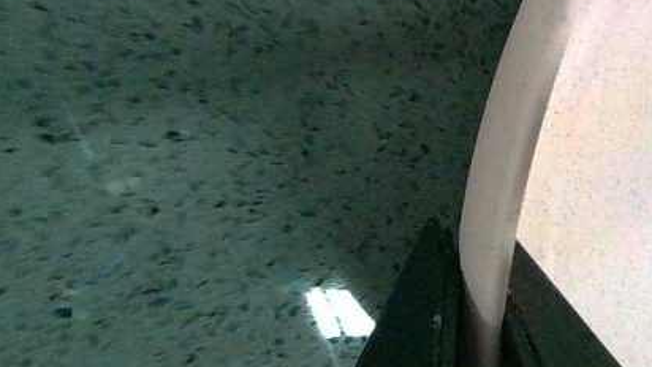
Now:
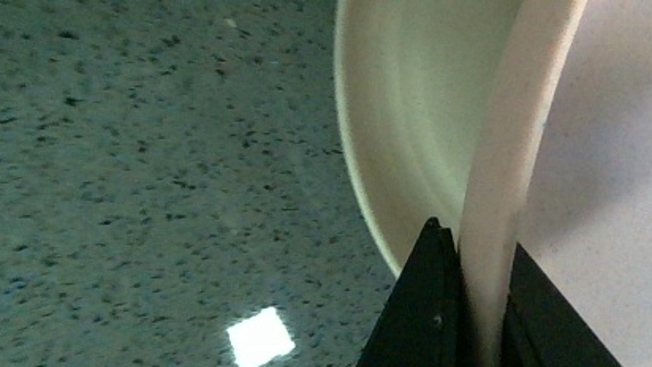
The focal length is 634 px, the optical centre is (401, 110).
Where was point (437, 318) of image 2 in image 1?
on the gripper
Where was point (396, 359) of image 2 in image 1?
on the gripper
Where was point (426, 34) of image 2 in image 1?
out of view
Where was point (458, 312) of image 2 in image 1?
on the gripper
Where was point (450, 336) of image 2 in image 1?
on the gripper
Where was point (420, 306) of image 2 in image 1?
on the gripper
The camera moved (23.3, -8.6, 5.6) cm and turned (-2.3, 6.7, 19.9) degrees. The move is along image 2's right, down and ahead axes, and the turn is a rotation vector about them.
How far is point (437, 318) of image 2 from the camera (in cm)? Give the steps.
Match in image 1: it moves with the camera, so can't triangulate
Depth ≈ 7.5 cm
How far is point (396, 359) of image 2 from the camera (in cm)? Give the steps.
Match in image 1: it moves with the camera, so can't triangulate
Depth ≈ 6.9 cm
